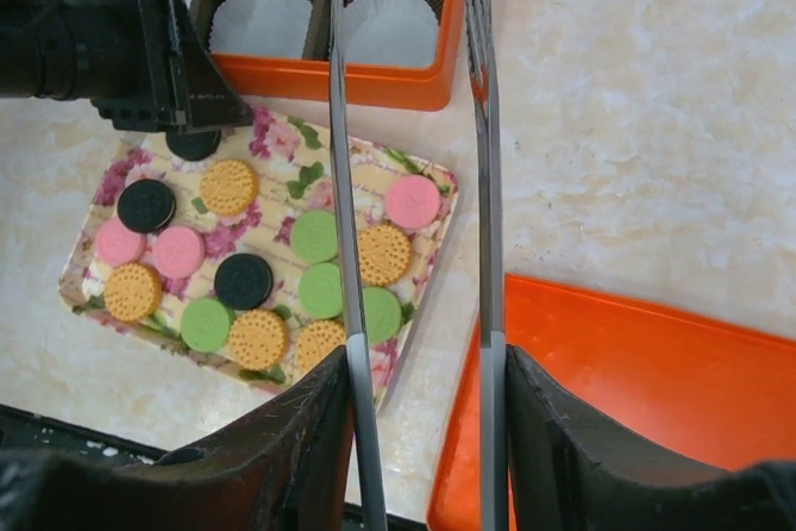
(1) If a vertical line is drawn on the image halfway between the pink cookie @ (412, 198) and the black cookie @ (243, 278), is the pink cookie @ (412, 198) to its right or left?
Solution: right
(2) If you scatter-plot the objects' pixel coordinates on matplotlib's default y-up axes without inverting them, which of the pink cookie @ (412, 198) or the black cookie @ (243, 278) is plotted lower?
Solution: the pink cookie
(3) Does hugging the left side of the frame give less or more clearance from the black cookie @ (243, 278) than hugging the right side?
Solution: less
